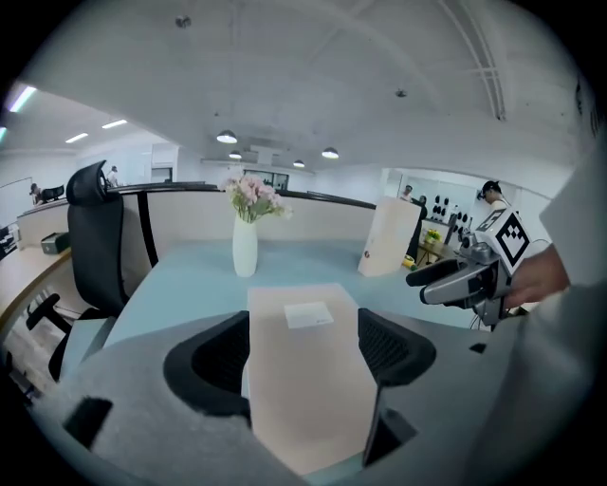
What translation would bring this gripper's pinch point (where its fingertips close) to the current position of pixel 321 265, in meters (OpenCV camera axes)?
(0.069, 0.050, 0.463)

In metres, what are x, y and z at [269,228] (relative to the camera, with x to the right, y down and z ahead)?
(-0.166, -0.061, 0.720)

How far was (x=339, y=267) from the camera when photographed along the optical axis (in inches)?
22.75

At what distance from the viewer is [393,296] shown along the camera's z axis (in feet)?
1.397

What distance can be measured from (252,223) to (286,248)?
1.057 ft

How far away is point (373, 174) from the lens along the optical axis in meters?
4.311

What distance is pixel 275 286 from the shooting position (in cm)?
40.9

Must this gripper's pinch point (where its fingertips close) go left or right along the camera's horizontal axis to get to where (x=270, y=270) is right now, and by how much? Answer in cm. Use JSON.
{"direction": "left", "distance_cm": 11.8}

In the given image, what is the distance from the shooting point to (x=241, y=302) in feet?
1.075

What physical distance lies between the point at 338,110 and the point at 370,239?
451.5 cm

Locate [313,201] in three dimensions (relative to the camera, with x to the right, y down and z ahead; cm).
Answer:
(6.2, -20.9, 75.7)

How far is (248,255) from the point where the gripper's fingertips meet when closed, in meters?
0.327

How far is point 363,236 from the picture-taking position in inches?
39.77

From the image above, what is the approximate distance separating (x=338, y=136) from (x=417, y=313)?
605.3 cm

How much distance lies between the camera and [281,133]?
15.965 feet

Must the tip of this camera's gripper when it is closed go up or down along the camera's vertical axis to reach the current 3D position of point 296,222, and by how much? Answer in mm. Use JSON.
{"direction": "up", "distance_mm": 148}

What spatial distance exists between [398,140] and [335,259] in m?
4.367

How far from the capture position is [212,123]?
3717 millimetres

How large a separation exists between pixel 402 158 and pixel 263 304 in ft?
14.856

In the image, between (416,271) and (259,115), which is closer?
(416,271)

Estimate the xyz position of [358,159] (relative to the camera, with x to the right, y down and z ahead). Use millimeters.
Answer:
(2043, -2885, 4530)

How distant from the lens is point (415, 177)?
159.96 inches

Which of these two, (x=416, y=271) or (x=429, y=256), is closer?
(x=416, y=271)

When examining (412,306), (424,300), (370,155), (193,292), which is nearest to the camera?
(424,300)

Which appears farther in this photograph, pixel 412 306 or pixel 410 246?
pixel 410 246

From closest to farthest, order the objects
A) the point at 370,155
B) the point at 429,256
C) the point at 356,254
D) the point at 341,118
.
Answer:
the point at 356,254 < the point at 429,256 < the point at 341,118 < the point at 370,155

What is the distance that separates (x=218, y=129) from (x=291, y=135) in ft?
9.549
